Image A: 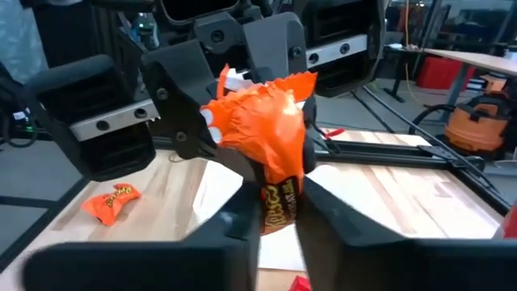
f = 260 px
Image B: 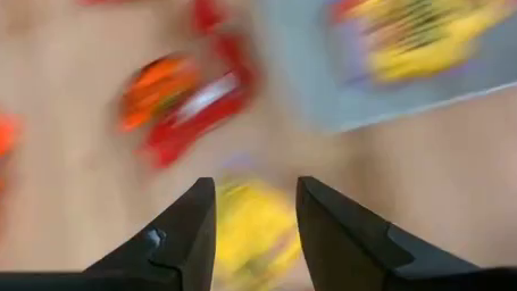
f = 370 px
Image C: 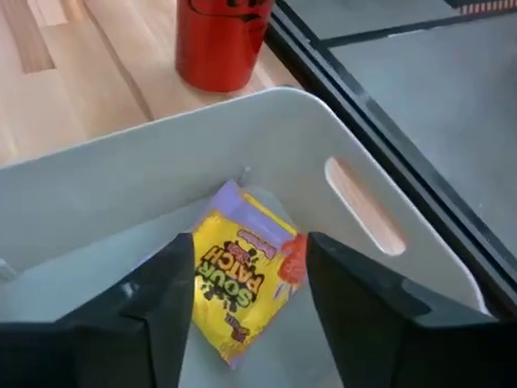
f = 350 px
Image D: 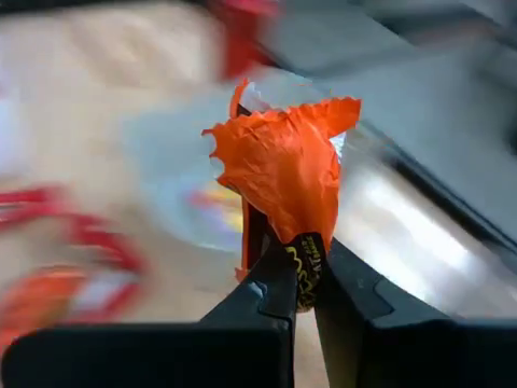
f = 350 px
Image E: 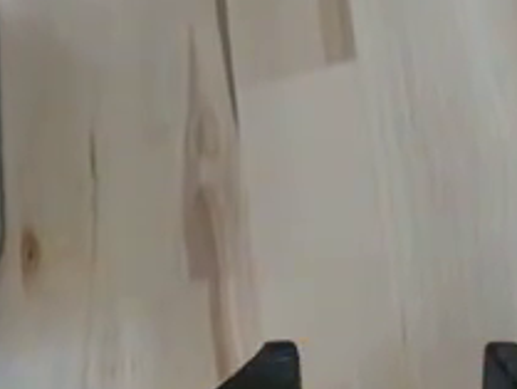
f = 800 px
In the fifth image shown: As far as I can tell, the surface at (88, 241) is 0.9ft from the camera.
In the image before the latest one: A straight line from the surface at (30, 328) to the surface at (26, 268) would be 0.2ft long.
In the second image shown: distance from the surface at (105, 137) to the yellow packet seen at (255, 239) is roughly 0.5ft
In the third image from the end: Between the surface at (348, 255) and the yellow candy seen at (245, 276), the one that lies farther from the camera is the yellow candy seen at (245, 276).
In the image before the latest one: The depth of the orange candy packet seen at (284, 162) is 0.3ft.
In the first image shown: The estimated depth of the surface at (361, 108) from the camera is 11.2ft.
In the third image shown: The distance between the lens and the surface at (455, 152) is 5.5ft.
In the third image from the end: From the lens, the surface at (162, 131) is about 0.5ft away.
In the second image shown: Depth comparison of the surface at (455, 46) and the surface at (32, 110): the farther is the surface at (32, 110).
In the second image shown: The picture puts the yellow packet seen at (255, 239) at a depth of 0.8ft.
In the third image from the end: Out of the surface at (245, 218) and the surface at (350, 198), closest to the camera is the surface at (245, 218).
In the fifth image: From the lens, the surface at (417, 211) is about 0.8ft away.
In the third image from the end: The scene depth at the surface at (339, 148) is 0.6ft.
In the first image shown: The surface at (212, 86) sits 0.4ft from the camera.
